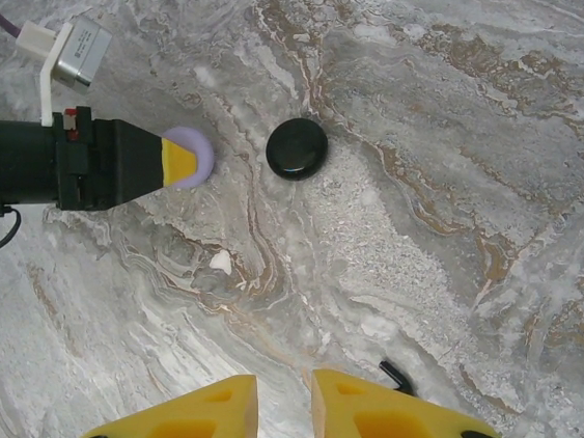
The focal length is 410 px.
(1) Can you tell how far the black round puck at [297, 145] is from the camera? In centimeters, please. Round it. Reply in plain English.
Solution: I'd say 31 centimetres.
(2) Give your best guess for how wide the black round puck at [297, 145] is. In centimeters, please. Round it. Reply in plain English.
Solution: 5 centimetres wide.
